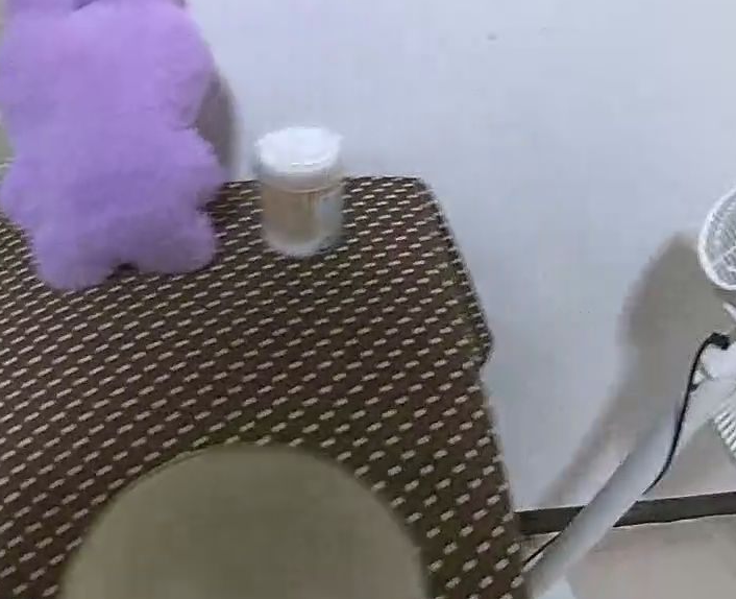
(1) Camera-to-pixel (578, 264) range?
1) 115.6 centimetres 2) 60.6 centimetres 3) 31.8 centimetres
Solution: 2)
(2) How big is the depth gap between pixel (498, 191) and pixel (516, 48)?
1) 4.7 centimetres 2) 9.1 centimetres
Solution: 2)
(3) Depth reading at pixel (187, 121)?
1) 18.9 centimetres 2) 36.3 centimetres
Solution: 2)
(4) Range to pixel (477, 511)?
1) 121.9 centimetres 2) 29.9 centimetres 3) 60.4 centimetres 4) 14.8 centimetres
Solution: 2)
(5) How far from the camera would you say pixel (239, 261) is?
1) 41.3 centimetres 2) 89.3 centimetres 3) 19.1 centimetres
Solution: 1)
